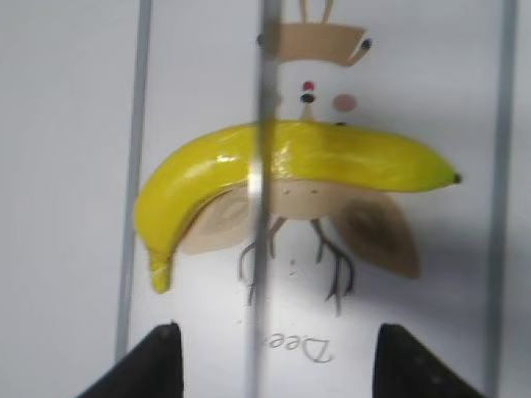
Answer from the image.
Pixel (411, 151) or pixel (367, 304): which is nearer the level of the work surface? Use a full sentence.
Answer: Of pixel (411, 151) and pixel (367, 304), pixel (367, 304) is lower.
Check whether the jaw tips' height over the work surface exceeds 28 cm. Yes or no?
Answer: No.
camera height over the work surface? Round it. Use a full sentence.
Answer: The lens's height over the work surface is 30 cm.
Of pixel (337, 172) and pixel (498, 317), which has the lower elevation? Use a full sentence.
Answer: The one that's lower is pixel (498, 317).
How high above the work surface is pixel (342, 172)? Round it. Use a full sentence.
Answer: Relative to the work surface, the height of pixel (342, 172) is 3 cm.
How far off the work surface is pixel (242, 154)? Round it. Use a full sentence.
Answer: Measured up from the work surface, pixel (242, 154) is at 3 cm.
